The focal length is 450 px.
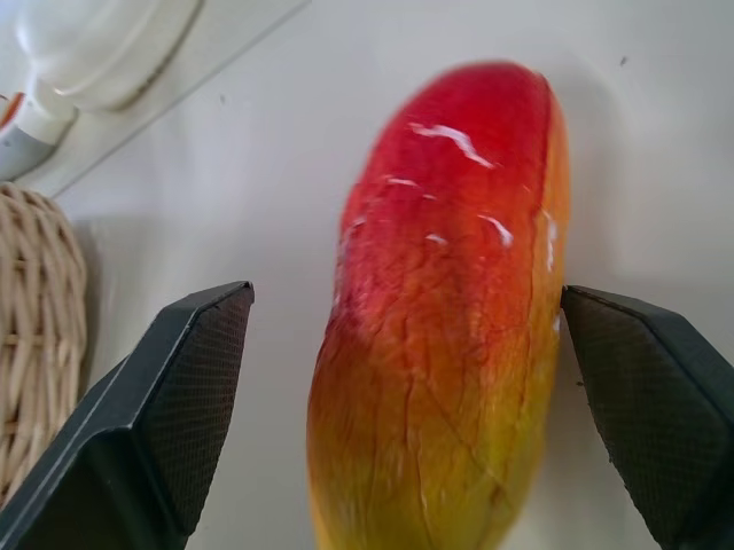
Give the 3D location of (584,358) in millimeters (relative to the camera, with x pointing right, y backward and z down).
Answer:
(42, -85, 16)

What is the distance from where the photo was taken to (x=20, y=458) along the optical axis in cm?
17.8

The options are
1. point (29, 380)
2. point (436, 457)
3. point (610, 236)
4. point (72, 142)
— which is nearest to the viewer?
point (436, 457)

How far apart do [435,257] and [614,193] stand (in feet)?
0.178

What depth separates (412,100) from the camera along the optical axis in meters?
0.096

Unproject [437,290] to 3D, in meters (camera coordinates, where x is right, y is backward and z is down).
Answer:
(0.013, -0.077, 0.003)

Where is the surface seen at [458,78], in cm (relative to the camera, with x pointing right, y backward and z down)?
(2.0, -9.4, -4.1)

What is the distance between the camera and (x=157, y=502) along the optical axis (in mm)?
62

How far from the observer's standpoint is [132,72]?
26.2 cm

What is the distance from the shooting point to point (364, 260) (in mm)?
87

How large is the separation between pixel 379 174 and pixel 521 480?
6.2 cm

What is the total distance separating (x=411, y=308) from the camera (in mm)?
78

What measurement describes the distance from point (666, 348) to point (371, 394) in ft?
0.150

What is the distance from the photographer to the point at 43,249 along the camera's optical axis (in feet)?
0.666

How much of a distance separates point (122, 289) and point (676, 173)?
0.215m

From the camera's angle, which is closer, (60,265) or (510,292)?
(510,292)

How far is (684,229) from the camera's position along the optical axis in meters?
0.095

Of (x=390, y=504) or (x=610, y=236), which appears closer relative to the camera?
(x=390, y=504)

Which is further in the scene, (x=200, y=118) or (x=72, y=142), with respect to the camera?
(x=72, y=142)

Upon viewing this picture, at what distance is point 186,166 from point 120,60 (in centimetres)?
9.8

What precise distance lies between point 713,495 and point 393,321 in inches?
1.99

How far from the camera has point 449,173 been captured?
84mm

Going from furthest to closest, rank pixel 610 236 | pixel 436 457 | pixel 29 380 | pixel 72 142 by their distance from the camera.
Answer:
pixel 72 142, pixel 29 380, pixel 610 236, pixel 436 457
